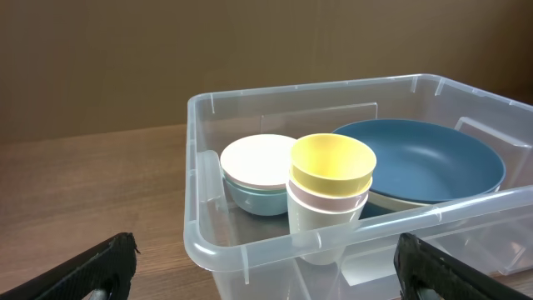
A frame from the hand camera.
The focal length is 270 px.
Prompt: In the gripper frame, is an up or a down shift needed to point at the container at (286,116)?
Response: down

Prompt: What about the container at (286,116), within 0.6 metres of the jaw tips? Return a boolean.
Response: true

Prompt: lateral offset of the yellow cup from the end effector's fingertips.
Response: 0.06 metres right

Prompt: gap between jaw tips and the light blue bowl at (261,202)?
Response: around 0.22 metres

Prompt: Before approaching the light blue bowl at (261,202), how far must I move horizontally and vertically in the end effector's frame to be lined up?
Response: 0.01 metres left; 0.12 metres down

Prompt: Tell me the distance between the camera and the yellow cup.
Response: around 0.26 metres

